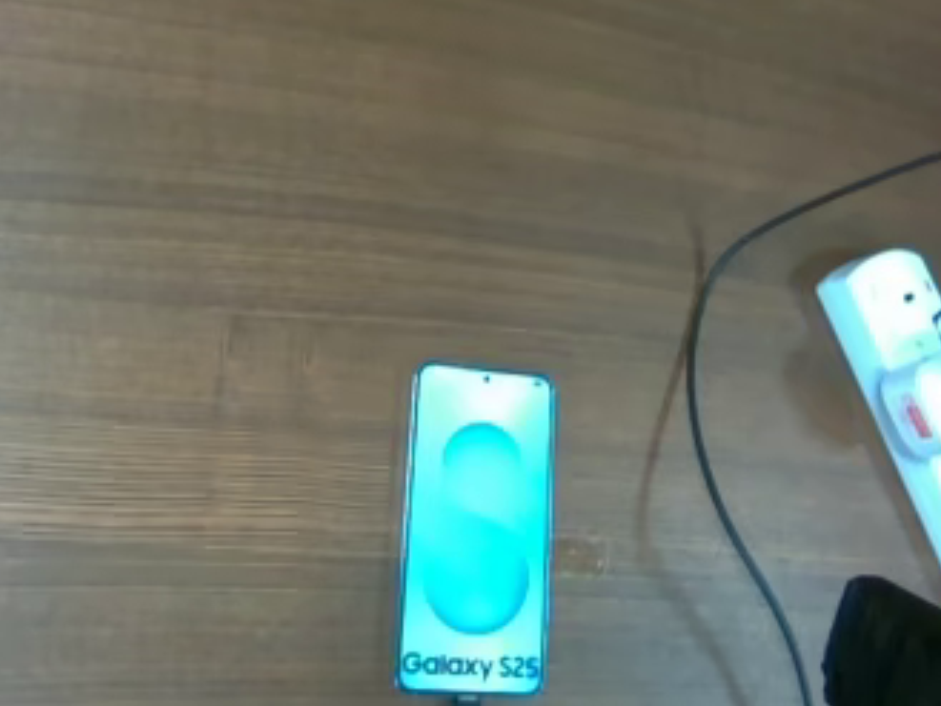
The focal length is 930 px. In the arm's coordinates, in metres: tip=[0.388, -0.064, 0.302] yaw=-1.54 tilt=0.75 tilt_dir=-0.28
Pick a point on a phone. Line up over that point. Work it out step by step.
Phone: at (476, 538)
Spot straight below the gripper: (175, 551)
Error right in the image ≈ 0.132 m
Error up in the image ≈ 0.007 m
Image right, in the arm's axes = (cos(yaw), sin(yaw)) = (cos(-1.54), sin(-1.54)) = (0.031, -1.000)
Image up, in the arm's axes = (-sin(yaw), cos(yaw)) = (1.000, 0.031)
Move = error right × image right + error up × image up = 0.132 × (0.031, -1.000) + 0.007 × (1.000, 0.031) = (0.011, -0.132) m
New position = tip + move = (0.388, -0.064) + (0.011, -0.132) = (0.399, -0.196) m
Distance to move = √(0.011² + (-0.132)²) = 0.132 m
Lined up before the move (within 0.02 m)? 0.132 ≥ 0.02, so no
